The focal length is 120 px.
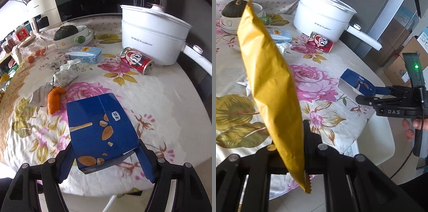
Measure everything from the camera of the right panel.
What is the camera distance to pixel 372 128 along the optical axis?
543 millimetres

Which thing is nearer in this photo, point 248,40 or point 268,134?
point 248,40

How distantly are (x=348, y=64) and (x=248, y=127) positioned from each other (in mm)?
395

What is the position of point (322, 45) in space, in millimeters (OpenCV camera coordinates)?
(6, -201, 383)

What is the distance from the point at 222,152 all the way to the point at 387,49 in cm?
106.0

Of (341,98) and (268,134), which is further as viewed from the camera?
(341,98)

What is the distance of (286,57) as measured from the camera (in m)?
0.32

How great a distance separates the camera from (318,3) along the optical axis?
0.30 m

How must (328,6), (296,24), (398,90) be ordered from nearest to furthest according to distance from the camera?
(398,90), (328,6), (296,24)

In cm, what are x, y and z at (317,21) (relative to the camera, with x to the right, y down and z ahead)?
(-0.3, -28.9, 35.6)

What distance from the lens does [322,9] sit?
0.32 m

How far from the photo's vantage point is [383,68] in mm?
1363

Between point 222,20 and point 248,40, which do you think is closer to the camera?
point 248,40

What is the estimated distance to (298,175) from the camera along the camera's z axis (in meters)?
0.07

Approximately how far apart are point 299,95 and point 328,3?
0.31 meters

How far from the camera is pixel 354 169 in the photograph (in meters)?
0.07

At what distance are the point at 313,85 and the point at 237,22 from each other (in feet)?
0.97

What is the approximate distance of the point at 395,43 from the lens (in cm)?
82.3

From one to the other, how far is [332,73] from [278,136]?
33.4cm

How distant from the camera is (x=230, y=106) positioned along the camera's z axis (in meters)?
0.19

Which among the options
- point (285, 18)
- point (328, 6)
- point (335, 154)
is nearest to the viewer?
point (335, 154)

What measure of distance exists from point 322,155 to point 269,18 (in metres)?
0.39

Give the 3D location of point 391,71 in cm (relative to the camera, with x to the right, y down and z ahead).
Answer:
(83.7, -37.3, 124.3)
